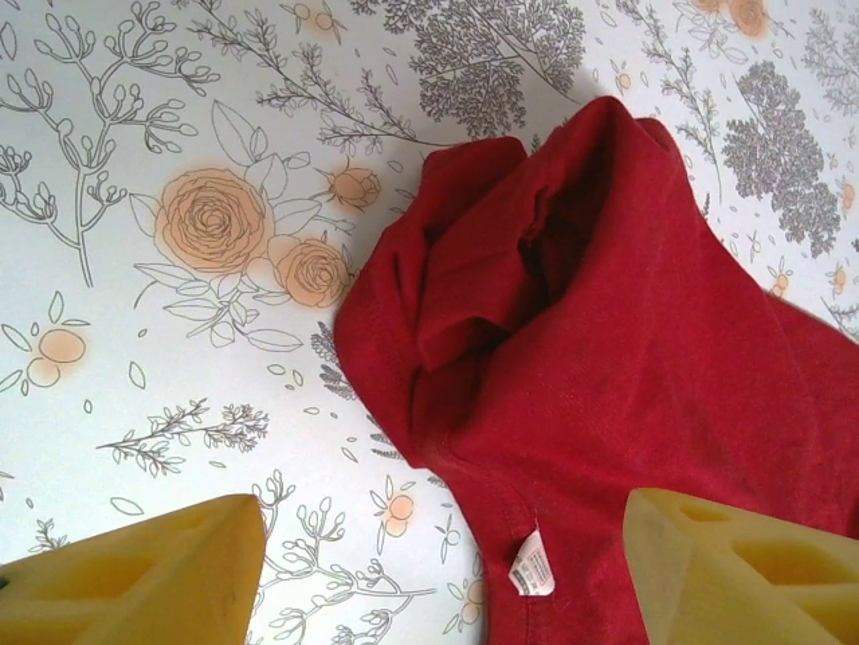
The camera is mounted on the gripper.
Prompt: Approach-axis distance from fingertips to the red cloth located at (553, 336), please. In mm, please.
Response: 83mm.

Prompt: From the jaws, how far left or right is the red cloth (mm)?
Response: 37mm to the right.

